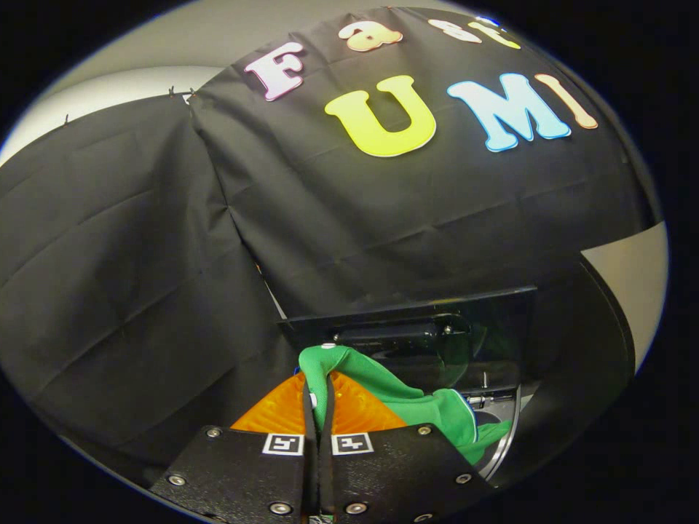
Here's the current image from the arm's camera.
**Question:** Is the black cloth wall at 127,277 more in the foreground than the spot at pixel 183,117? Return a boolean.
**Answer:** True

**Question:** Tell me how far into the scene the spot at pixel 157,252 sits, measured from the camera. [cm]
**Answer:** Approx. 53.7 cm

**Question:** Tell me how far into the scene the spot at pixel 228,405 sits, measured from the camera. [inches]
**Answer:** Approx. 23.1 in

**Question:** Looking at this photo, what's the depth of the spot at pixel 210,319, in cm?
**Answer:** Approx. 62.6 cm

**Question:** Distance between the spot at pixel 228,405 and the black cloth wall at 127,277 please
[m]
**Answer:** Approx. 0.574 m

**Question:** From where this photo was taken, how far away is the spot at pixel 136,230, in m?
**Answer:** Approx. 0.484 m

